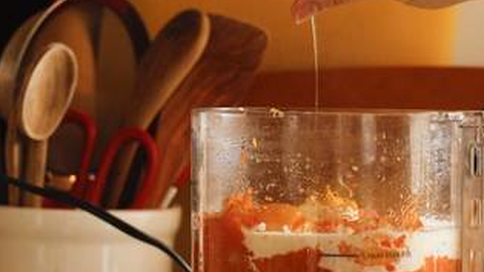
Input: Which is more close to camera, the wooden spoon at x=159, y=85 or the point at x=341, y=159?
Output: Going with the point at x=341, y=159.
Input: How far is the scissors at x=111, y=152 from where the picture was taken?
Output: Approximately 5.9 ft.
Input: camera to the point at x=20, y=157 distance pls
Output: 5.8 ft.
Input: how about the point at x=377, y=31, is it farther than 12 ft from the camera
Output: No
Input: Give me the range from the camera to the point at x=238, y=54.
Output: Its depth is about 6.2 ft.
Input: Find the real distance, not the image one, between the point at x=238, y=54 and the wooden spoon at x=159, y=85.
Output: My estimate is 0.3 ft.
Input: What's the length of the vector from the point at x=20, y=157 to the point at x=377, y=31?
Output: ~1.3 ft
